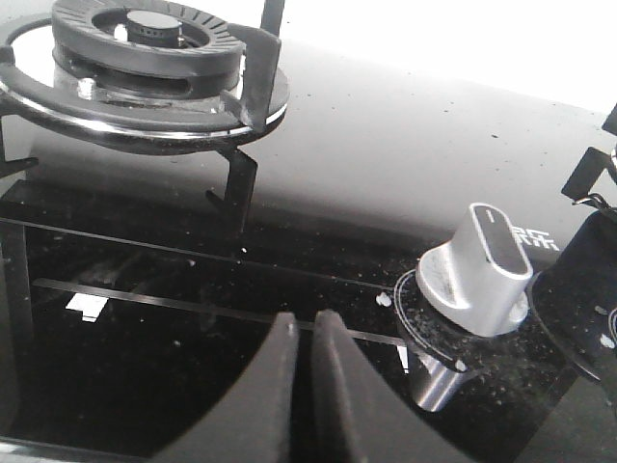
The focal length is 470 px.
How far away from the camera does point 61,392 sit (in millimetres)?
131

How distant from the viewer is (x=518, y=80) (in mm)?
589

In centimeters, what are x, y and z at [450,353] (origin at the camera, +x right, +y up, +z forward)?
(5.1, -5.1, 17.3)

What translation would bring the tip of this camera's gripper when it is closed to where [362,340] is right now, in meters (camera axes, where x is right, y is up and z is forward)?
(0.020, -0.013, 0.054)

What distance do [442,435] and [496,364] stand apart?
0.042 meters

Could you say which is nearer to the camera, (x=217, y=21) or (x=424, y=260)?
(x=424, y=260)

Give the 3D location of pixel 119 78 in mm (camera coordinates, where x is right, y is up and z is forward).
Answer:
(-105, 74, 264)

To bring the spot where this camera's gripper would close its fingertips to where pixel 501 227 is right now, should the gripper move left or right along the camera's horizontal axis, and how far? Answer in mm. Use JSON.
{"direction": "right", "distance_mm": 72}

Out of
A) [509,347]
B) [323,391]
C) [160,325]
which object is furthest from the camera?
[509,347]

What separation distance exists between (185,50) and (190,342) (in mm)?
183

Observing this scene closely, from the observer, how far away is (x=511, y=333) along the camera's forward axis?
0.189 metres

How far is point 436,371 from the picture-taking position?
0.165 meters

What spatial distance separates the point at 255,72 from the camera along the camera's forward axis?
244 mm

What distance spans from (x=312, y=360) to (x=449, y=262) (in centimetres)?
9.3

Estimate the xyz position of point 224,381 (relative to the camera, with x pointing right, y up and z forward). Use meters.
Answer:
(-0.026, -0.051, 0.145)

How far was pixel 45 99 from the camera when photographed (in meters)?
0.240

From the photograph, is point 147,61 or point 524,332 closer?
point 524,332

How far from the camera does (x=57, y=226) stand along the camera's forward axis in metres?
0.184

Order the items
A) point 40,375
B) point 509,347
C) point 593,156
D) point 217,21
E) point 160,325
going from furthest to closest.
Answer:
1. point 593,156
2. point 217,21
3. point 509,347
4. point 160,325
5. point 40,375

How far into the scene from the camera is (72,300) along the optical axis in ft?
0.515

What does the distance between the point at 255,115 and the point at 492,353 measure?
0.538ft

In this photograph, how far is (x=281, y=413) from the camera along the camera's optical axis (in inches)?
2.86

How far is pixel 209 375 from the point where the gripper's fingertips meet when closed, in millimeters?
45

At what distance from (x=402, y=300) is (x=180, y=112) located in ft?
0.520

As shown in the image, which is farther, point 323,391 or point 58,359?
point 58,359

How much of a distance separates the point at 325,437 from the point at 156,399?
0.213ft

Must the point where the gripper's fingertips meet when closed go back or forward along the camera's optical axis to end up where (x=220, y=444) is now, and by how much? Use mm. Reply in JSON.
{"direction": "back", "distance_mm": 52}
